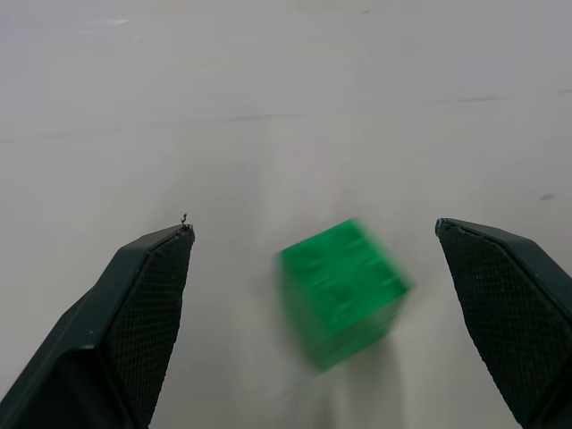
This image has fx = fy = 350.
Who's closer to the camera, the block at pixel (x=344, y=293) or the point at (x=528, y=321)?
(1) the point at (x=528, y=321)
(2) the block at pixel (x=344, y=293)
1
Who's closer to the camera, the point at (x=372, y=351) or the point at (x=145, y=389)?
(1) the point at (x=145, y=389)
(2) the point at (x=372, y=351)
1
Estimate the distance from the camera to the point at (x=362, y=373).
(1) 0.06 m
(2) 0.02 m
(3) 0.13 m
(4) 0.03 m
3
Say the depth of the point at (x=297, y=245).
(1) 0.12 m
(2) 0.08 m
1
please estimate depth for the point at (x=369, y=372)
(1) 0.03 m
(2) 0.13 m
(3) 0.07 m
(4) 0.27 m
2
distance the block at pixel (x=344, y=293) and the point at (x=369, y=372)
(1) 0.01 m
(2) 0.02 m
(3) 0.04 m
3
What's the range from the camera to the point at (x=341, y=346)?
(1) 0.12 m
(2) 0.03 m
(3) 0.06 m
1
